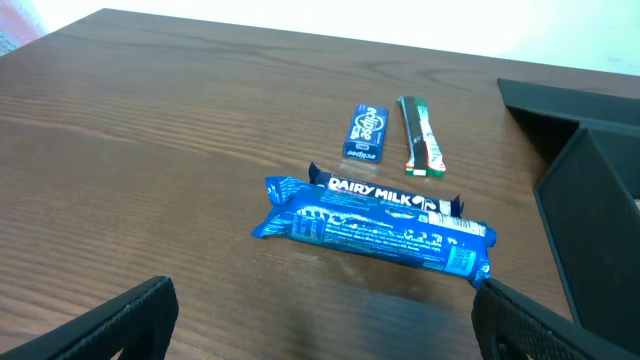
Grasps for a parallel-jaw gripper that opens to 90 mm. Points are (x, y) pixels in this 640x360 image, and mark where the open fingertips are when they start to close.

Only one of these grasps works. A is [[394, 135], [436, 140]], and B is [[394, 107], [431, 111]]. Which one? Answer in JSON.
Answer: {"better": "A", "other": "off_balance"}

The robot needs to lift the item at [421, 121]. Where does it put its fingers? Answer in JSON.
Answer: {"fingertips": [[394, 132], [435, 131]]}

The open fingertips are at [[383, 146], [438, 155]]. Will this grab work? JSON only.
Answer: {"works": false, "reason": "finger_hits_object"}

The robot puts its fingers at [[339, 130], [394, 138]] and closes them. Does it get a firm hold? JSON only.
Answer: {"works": true}

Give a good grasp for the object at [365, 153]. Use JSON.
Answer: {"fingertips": [[340, 132], [392, 141]]}

